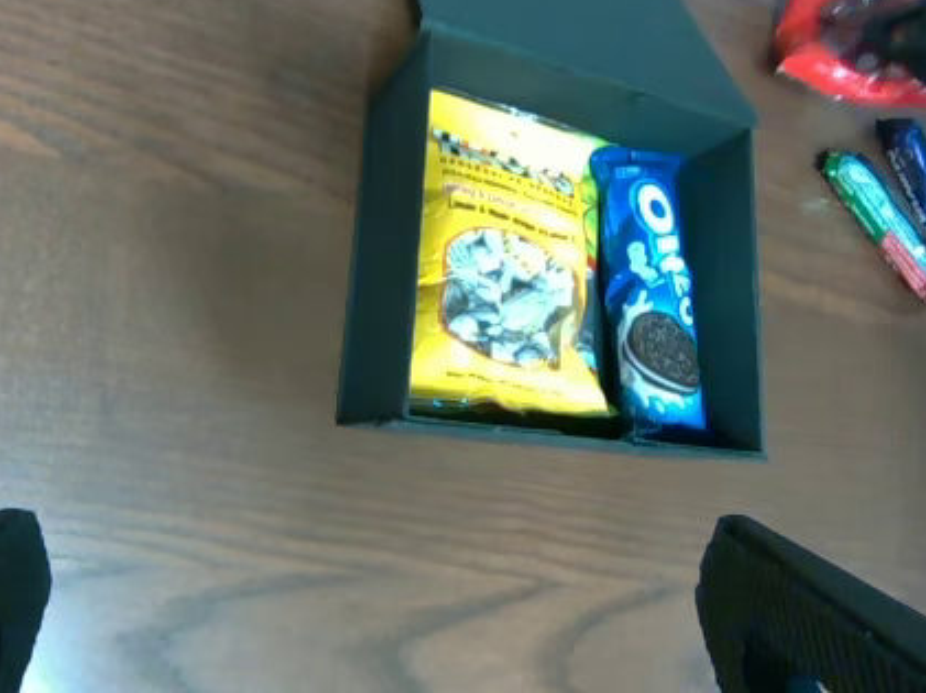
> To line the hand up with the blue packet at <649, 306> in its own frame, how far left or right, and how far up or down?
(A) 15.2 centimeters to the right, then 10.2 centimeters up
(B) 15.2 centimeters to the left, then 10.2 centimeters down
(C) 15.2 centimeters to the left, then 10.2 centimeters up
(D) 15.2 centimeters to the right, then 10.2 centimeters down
(D) 15.2 centimeters to the right, then 10.2 centimeters down
